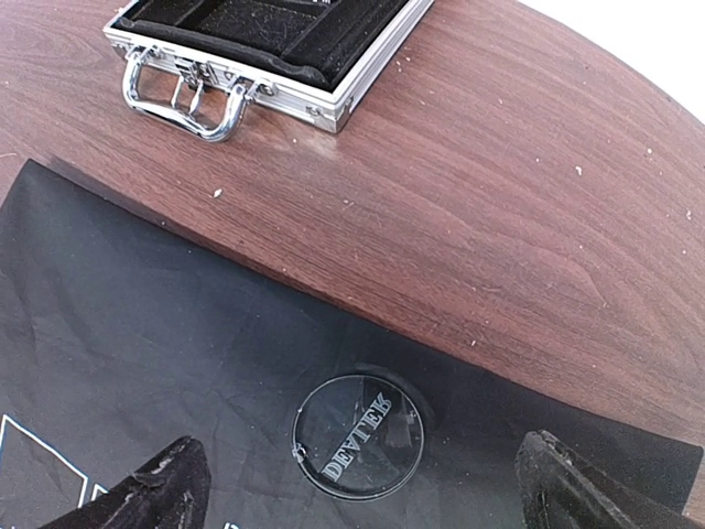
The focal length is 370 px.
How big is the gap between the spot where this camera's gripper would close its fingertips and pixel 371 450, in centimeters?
7.3

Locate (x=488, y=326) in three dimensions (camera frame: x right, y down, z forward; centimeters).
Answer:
(6.7, 3.4, 18.2)

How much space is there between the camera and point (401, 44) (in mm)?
233

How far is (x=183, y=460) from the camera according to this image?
0.257ft

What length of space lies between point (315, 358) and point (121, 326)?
10.6 centimetres

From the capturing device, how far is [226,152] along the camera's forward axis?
0.20 meters

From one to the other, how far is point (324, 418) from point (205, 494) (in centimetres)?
8.2

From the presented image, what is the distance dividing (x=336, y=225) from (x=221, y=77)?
0.385ft

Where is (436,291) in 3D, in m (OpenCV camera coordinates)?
(0.040, 0.015, 0.187)

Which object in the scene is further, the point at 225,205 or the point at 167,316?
the point at 225,205

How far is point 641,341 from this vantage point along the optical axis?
18.1cm

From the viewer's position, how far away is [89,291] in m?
0.17

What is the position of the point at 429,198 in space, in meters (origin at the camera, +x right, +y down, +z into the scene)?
(0.039, -0.034, 0.200)

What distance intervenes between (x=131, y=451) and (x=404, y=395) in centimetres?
14.6

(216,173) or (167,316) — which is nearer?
(167,316)

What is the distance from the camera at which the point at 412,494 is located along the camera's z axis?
6.06 inches

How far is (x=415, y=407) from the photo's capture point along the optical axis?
0.17 meters

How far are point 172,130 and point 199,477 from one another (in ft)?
0.67

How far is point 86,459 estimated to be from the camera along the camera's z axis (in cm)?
14.9

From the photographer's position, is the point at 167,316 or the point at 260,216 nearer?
the point at 167,316

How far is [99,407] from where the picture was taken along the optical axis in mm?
158

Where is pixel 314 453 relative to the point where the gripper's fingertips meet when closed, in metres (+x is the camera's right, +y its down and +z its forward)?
(-0.022, 0.034, 0.065)

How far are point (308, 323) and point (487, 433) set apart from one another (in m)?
0.10

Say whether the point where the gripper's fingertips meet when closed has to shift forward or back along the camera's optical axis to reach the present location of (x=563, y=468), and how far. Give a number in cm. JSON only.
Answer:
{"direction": "back", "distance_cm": 2.4}

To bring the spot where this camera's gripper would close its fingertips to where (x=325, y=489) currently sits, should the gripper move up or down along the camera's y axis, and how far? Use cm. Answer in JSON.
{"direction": "down", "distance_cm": 5.1}
